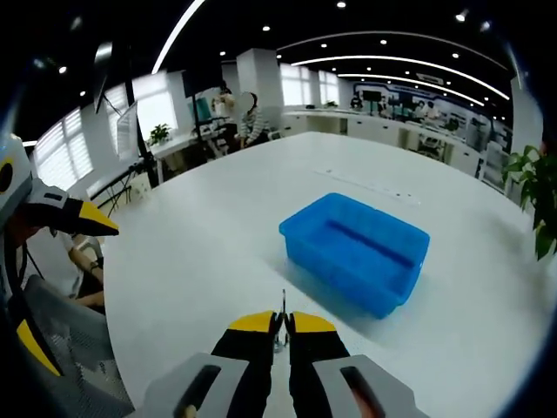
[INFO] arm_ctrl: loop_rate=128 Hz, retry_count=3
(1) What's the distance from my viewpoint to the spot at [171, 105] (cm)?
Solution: 294.5
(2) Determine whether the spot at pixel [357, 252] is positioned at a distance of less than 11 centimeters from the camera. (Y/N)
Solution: N
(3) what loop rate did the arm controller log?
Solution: It logged a loop rate of 128 Hz.
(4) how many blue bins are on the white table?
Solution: Just one
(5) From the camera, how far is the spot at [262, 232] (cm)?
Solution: 30.3
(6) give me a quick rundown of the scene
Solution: A gripper with yellow and black fingers is over a white table in a bright open office, with a blue open-top bin in front of it. Part of another yellow and black gripper shows at the left edge. People and desks are in the background, along with some green plants.
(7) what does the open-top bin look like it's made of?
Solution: Plastic, by the look of it
